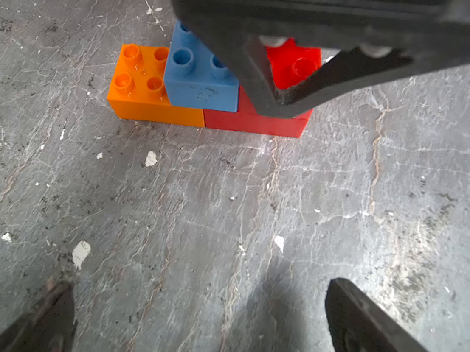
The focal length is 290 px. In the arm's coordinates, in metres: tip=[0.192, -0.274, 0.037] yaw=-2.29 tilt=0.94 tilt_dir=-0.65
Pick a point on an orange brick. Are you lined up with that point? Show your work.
Orange brick: pixel (143, 93)
Spot straight below the gripper: (208, 300)
Offset right in the picture ≈ -0.030 m
Offset up in the picture ≈ 0.086 m
Picture right, in the arm's axes = (cos(yaw), sin(yaw)) = (cos(-2.29), sin(-2.29)) = (-0.659, -0.752)
Picture up, in the arm's axes = (-sin(yaw), cos(yaw)) = (0.752, -0.659)
Move = offset right × picture right + offset up × picture up = -0.030 × (-0.659, -0.752) + 0.086 × (0.752, -0.659) = (0.084, -0.034) m
Goal = tip + move = (0.192, -0.274) + (0.084, -0.034) = (0.276, -0.308) m
Length of the move = √(0.084² + (-0.034)²) = 0.091 m
Lined up (within 0.02 m)? 0.091 ≥ 0.02, so no
